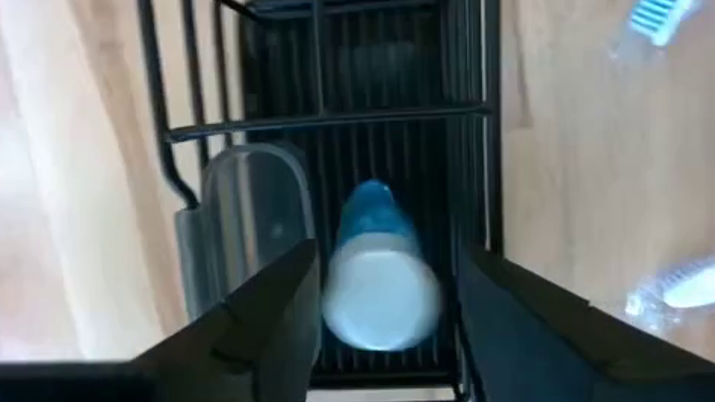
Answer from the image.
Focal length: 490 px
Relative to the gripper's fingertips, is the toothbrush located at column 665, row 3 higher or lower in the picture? higher
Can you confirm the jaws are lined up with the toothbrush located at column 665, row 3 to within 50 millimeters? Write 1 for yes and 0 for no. 0
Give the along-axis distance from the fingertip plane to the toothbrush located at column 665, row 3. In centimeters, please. 9.4
